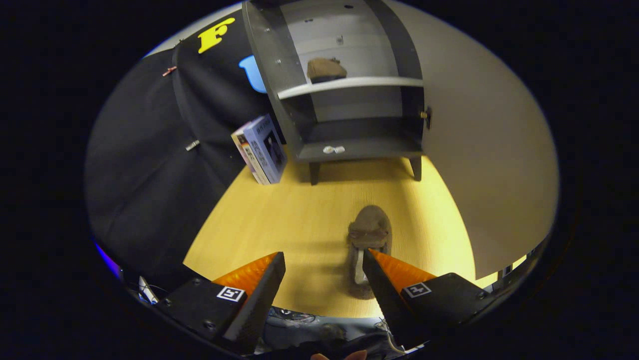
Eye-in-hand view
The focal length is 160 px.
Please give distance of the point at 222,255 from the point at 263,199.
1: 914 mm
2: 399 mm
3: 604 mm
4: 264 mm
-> 4
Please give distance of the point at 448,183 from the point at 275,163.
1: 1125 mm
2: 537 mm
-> 2
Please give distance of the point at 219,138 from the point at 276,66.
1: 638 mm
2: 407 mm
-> 1
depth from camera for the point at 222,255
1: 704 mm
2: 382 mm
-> 2
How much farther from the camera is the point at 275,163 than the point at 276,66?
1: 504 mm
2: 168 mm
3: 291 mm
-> 3
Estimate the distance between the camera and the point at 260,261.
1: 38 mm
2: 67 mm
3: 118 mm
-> 3
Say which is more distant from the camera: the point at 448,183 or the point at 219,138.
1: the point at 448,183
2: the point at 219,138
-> 2
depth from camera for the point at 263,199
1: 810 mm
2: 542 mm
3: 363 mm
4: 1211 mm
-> 2
